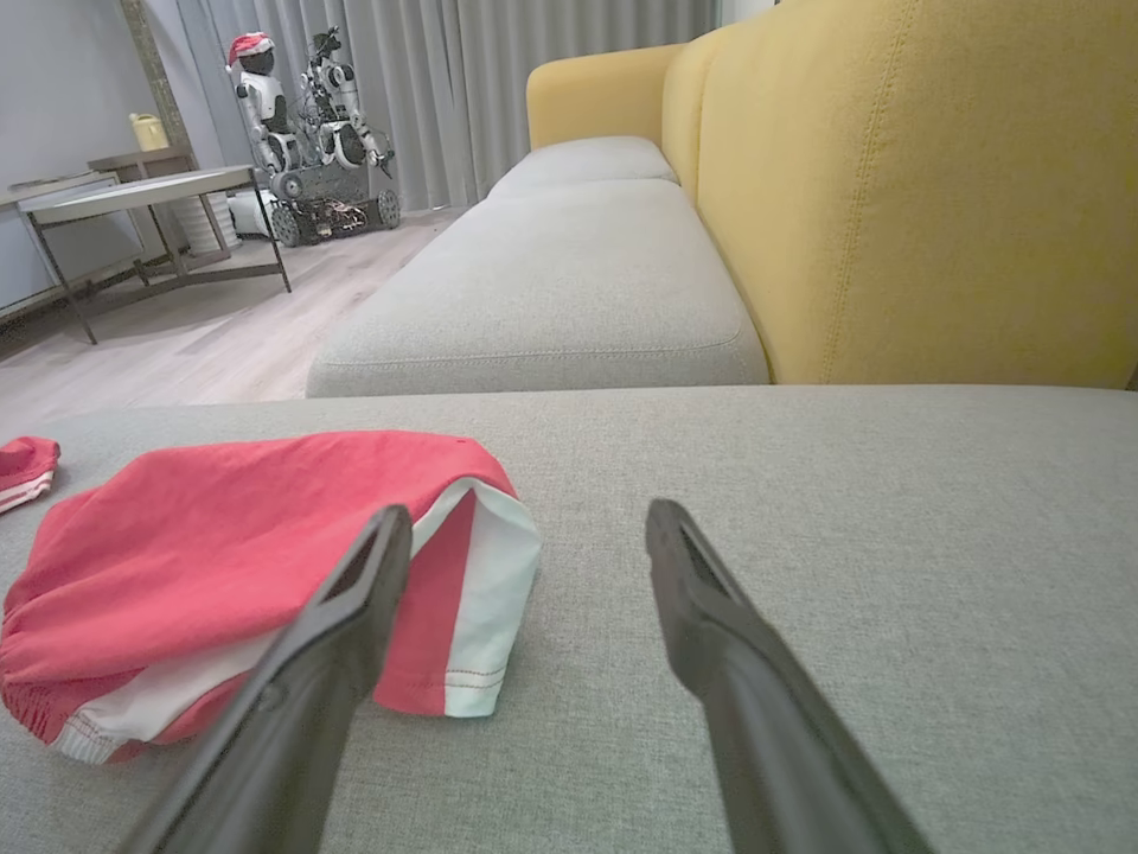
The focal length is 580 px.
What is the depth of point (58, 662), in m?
0.206
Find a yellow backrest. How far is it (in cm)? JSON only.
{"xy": [964, 150], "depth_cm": 44.1}
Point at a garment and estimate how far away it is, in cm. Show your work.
Position in the image: (184, 555)
Endpoints: (5, 621), (537, 556)
Apparent size = √((537 − 5)² + (621 − 556)²) = 536 px
Real size ≈ 21.3 cm
Depth = focal length × real size ÷ apparent size = 580 × 21.3 ÷ 536 = 23.0 cm
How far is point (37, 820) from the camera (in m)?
0.222
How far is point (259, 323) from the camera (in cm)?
203.7
